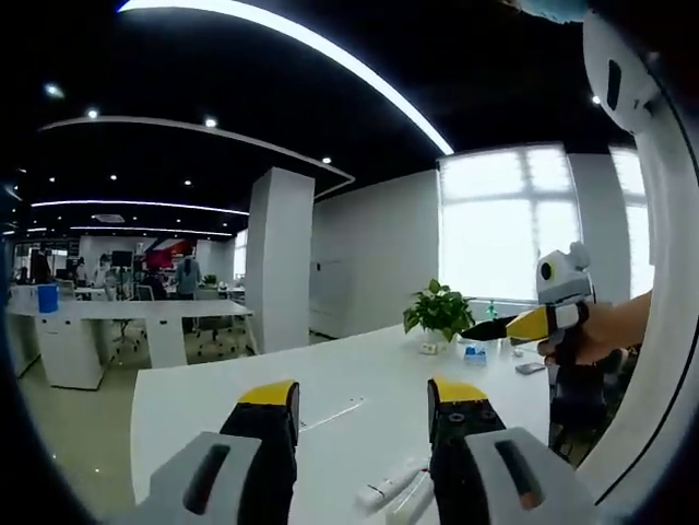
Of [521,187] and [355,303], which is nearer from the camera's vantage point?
[521,187]

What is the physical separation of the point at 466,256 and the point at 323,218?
260.1 centimetres

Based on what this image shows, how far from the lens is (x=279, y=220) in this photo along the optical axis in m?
2.71

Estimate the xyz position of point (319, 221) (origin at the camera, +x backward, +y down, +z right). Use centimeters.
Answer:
(-412.0, -103.1, -74.2)

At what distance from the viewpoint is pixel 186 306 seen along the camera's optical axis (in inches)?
83.04

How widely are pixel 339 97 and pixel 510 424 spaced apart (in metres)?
2.64

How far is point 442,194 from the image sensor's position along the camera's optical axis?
263.2 centimetres

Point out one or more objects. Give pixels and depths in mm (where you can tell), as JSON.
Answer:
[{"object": "long white worktop", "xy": [360, 383], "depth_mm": 793}, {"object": "square white pillar", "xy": [275, 257], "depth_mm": 2707}, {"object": "big bright window", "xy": [497, 224]}, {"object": "potted plant", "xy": [437, 312], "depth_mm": 1053}]

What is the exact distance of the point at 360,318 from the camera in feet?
11.17

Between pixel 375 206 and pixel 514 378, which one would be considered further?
pixel 375 206

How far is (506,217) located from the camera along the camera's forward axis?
2.11 metres

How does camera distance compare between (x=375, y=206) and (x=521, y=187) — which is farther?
(x=375, y=206)

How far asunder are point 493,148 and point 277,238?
9.448 ft

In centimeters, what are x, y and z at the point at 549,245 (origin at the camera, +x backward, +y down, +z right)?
(-177.4, -33.3, 196.7)

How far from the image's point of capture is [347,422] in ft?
1.76

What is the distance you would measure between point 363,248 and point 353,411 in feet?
9.62

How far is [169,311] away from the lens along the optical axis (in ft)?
5.81

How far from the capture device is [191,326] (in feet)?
9.19
